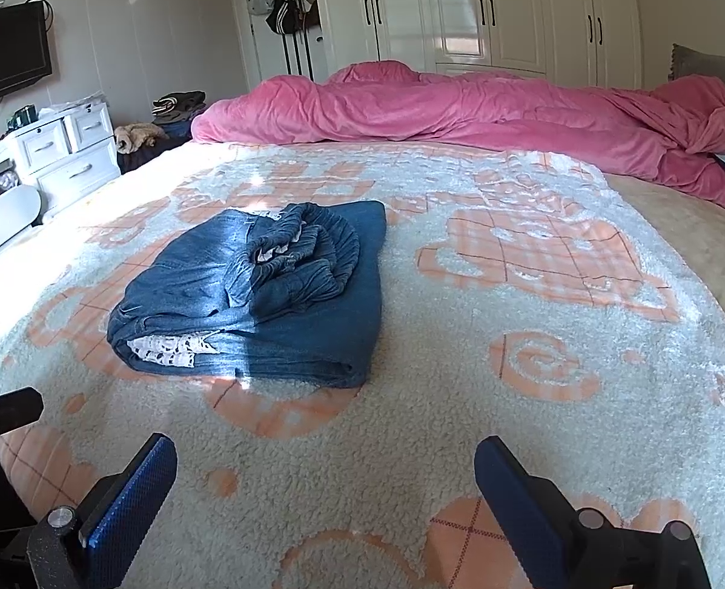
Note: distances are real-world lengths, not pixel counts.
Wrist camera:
Straight-line distance, point (145,405) to point (198,585)? Round it.

12 cm

Which of the spot at (263,302) and the pink duvet at (450,108) is at the greater distance from the camera?

the pink duvet

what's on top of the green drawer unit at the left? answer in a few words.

the drawer unit is white, not green

In three-dimensional space, how far apart are the pink duvet at (450,108) and the spot at (263,302)? Round it.

73 cm

What distance is point (430,472) from the camera at? Round it.

15 cm

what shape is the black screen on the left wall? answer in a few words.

flat and rectangular

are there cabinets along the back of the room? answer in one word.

yes

